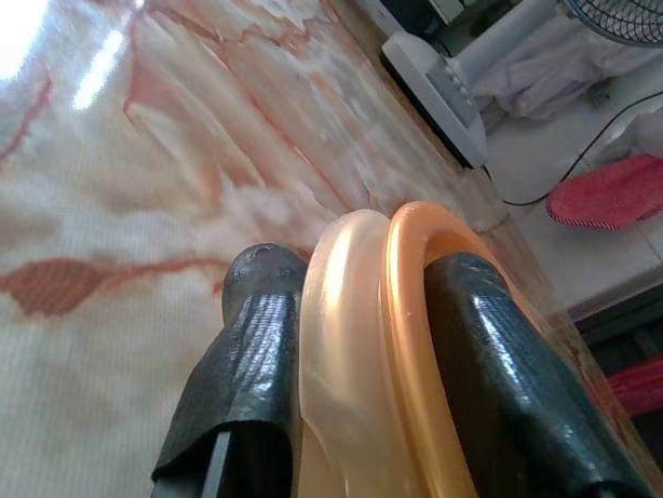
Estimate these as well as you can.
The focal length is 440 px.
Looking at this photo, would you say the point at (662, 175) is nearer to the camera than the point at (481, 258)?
no

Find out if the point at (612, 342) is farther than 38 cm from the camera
yes

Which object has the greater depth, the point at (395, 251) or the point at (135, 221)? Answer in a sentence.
Of the point at (395, 251) and the point at (135, 221), the one sitting further away is the point at (135, 221).

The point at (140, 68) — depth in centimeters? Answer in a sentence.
The distance from the camera to the point at (140, 68) is 18.1 cm.

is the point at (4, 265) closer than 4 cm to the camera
no

